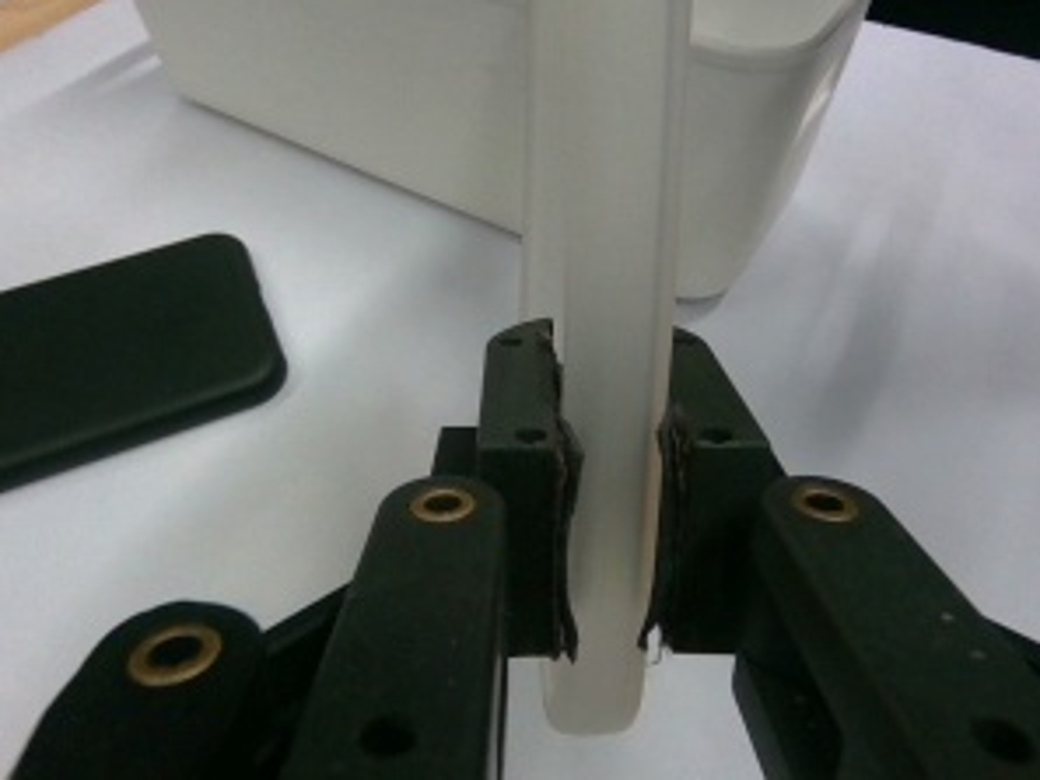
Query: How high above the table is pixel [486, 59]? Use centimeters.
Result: 7.1cm
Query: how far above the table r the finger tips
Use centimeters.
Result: 9.3cm
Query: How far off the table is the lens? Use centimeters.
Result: 18.5cm
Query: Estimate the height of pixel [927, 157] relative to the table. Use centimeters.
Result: 0.0cm
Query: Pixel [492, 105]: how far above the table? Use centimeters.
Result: 5.6cm
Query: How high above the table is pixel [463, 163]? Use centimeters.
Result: 2.9cm
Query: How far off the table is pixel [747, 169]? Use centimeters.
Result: 6.0cm
